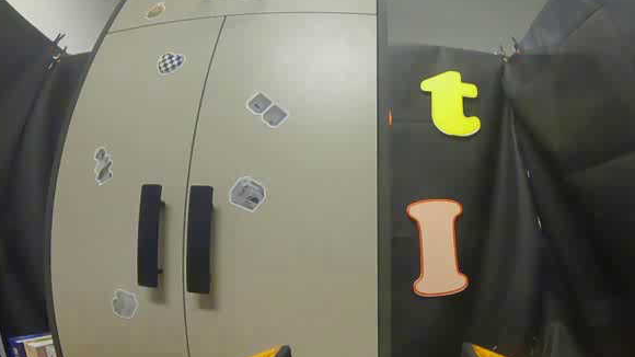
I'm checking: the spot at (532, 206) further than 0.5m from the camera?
yes

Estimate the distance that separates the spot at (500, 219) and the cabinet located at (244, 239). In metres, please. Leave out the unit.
0.827

